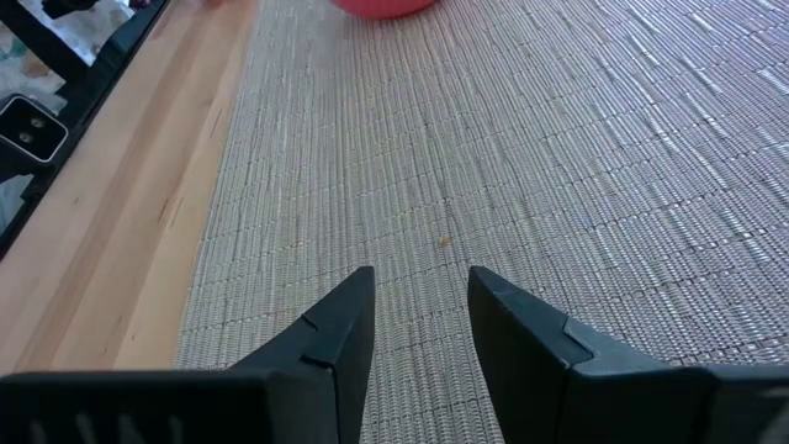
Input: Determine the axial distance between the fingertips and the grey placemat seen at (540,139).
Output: 9.3 cm
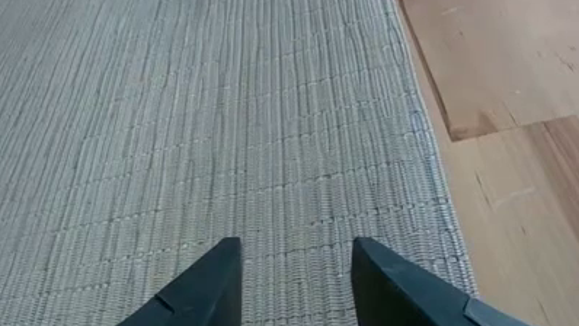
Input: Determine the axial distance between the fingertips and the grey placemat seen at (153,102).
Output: 15.2 cm
